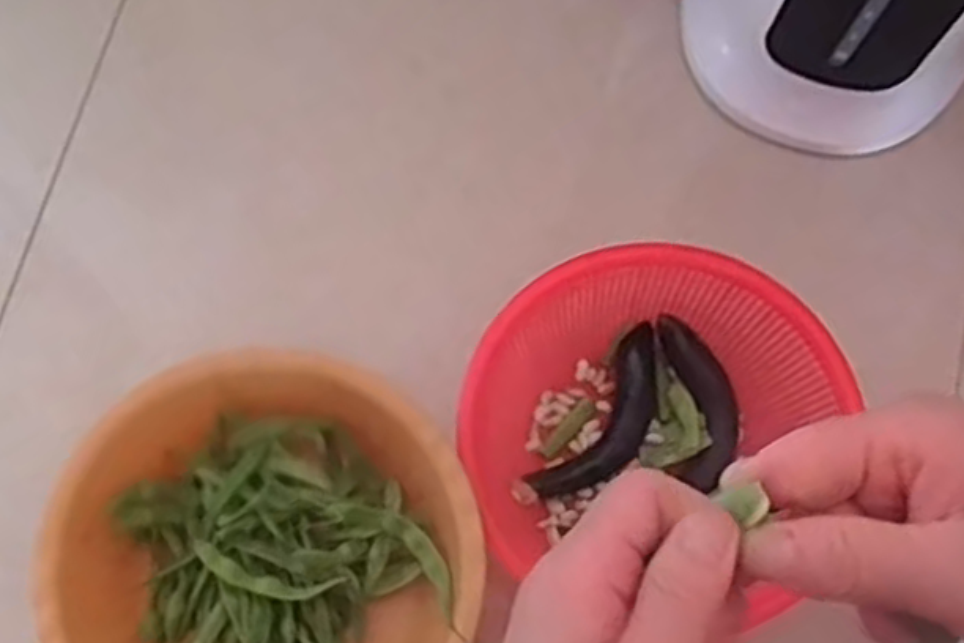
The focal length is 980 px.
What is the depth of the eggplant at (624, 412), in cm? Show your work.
Edges: (654, 333), (535, 500)
Actual span ≈ 16.0 cm
Span in pixels = √((654 - 535)² + (500 - 333)²) = 205 px
Depth = focal length · actual span / span in pixels = 980 · 16.0 / 205 = 76.5 cm
